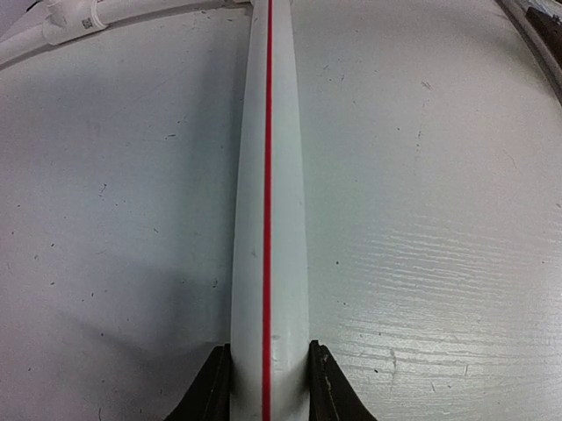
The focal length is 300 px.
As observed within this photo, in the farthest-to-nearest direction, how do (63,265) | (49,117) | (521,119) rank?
(49,117)
(521,119)
(63,265)

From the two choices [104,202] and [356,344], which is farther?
[104,202]

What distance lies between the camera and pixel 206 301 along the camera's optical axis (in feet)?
0.364

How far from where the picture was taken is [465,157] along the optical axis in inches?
5.25

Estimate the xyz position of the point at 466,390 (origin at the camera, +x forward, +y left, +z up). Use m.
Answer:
(0.087, -0.078, -0.075)

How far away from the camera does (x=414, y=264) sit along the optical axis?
0.112m

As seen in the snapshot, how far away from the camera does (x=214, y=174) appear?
136 mm

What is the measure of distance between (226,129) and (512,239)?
0.154m

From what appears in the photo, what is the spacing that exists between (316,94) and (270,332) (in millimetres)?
124

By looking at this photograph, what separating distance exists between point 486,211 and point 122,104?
8.39 inches

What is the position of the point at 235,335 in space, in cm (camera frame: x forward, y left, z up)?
(9.4, 1.3, -4.4)

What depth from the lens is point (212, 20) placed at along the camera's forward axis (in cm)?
20.1

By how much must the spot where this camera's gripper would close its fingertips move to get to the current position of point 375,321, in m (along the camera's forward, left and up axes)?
(0.010, -0.038, 0.007)

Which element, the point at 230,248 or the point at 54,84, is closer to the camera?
the point at 230,248

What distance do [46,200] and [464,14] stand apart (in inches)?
14.43

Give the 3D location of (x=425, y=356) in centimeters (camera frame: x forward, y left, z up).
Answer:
(9.5, -5.9, -5.9)

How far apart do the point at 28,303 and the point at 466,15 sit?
39.6 centimetres

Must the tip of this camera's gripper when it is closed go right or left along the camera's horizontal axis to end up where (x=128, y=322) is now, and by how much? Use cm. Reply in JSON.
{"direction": "left", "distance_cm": 6.0}

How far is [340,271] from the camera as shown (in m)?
0.113

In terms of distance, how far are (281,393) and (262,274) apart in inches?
1.60

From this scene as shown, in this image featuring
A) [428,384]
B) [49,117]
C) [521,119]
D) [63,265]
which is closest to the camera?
[428,384]

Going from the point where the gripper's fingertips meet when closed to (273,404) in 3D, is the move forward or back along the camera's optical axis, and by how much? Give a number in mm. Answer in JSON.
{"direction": "back", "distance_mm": 18}

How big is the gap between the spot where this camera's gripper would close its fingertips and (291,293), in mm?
23

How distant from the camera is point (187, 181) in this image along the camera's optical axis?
0.136 m

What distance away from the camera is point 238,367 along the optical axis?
8.5 cm

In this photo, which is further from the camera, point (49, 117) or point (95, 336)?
point (49, 117)

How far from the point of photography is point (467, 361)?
0.301 feet
